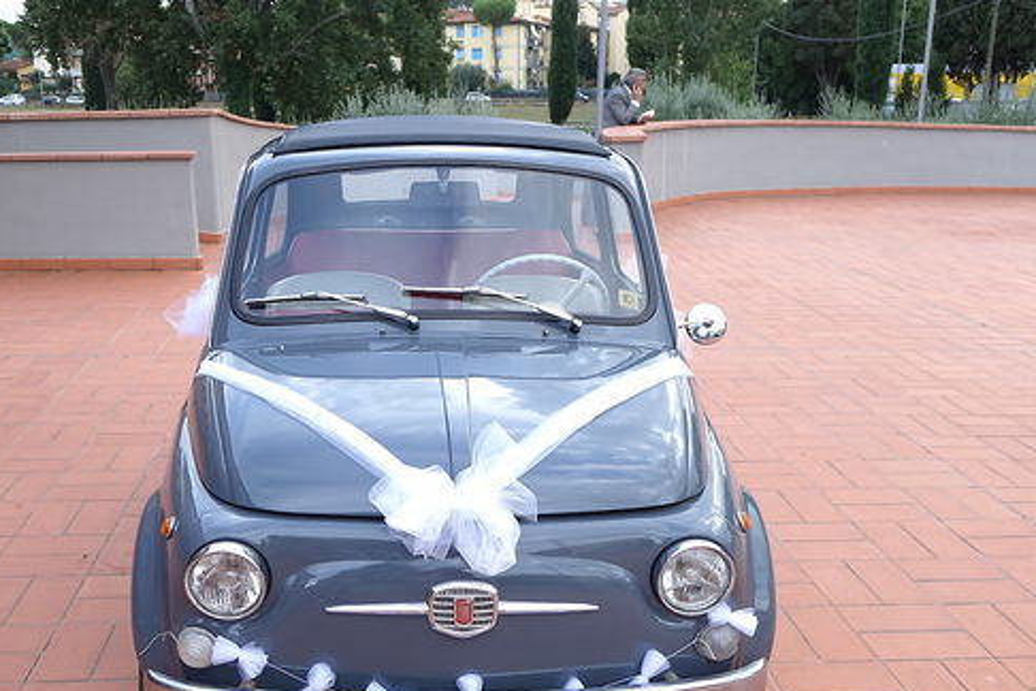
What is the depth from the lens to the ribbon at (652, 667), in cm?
196.9
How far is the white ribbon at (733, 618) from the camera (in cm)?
199.0
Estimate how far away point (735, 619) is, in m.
1.966
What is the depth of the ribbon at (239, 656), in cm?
198.7
